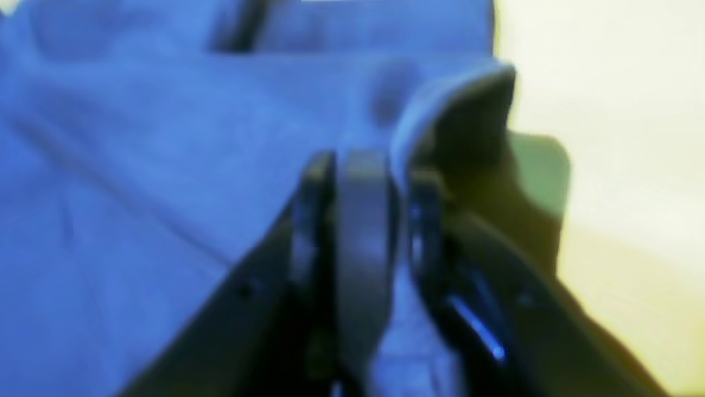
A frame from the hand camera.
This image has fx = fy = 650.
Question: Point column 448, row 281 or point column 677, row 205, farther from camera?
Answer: Point column 677, row 205

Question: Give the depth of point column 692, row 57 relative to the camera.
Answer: Around 6.9 inches

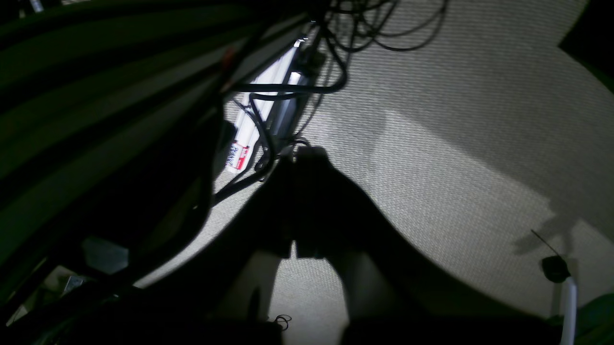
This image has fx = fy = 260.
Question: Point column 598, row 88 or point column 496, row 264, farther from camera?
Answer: Point column 496, row 264

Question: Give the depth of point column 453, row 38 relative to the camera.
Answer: Around 18.7 inches

